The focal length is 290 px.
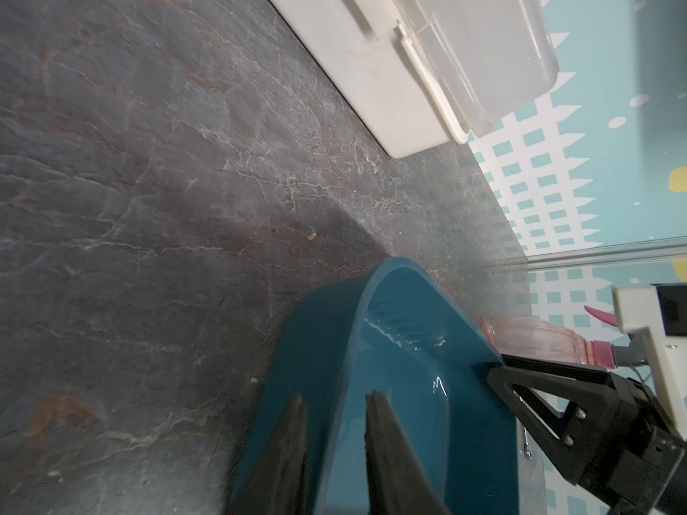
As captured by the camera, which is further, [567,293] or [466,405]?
[567,293]

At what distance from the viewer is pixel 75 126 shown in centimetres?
10.4

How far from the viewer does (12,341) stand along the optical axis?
0.285 ft

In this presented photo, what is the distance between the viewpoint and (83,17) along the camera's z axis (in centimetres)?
11.0

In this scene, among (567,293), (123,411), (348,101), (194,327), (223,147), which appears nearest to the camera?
(123,411)

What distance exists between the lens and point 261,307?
0.156m

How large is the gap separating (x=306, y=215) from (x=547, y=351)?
1.190 ft

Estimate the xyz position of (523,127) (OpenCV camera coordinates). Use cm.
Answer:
(31.1, -21.2, 50.9)

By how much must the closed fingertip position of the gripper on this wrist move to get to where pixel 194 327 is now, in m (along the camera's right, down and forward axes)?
(-0.064, -0.018, 0.032)

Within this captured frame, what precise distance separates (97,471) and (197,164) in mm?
121

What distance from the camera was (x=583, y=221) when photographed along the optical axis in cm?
67.6

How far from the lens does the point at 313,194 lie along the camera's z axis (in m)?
0.199

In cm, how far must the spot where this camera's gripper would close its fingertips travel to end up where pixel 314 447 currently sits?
1.3

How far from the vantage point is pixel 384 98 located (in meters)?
0.226

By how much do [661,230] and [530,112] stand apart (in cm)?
45.3

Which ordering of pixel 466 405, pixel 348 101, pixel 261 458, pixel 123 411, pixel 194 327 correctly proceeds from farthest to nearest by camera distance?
1. pixel 466 405
2. pixel 348 101
3. pixel 194 327
4. pixel 123 411
5. pixel 261 458

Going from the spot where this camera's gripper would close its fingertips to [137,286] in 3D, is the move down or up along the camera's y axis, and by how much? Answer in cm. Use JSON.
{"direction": "up", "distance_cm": 3.7}

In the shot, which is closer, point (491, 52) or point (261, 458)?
point (261, 458)

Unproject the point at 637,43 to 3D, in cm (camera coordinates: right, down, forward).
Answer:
(37.9, -26.0, 38.1)

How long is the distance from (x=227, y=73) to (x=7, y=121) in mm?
99

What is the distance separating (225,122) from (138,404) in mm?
131

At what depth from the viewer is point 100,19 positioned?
0.114 meters

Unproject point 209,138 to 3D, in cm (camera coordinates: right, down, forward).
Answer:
(-7.0, -5.8, 14.5)

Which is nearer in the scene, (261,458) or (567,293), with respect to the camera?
(261,458)

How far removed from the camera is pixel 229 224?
0.148 metres

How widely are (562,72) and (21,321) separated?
0.601 metres

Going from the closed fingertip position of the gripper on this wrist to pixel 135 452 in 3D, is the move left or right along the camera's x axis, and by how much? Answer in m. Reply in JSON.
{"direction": "left", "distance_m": 0.075}
